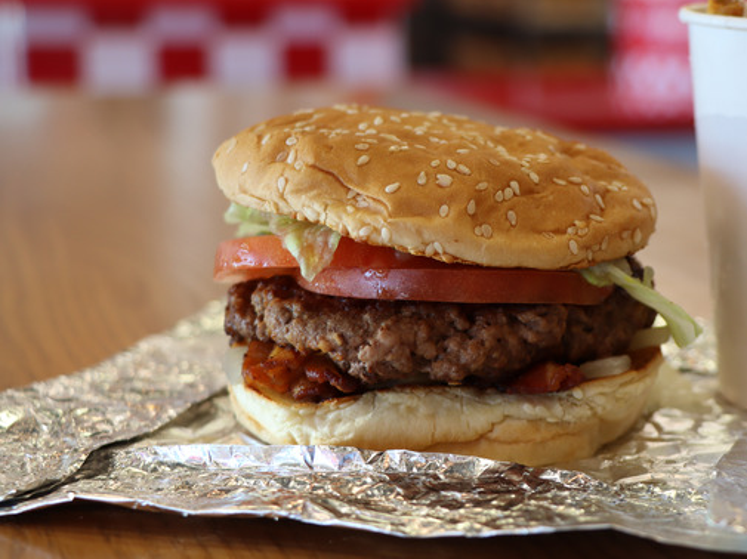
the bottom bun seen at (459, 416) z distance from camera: 439 mm.
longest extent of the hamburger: 116 mm.
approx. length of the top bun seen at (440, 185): 106 mm.
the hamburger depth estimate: 432 mm.
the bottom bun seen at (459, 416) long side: 97 mm.
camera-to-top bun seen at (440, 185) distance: 432 mm.
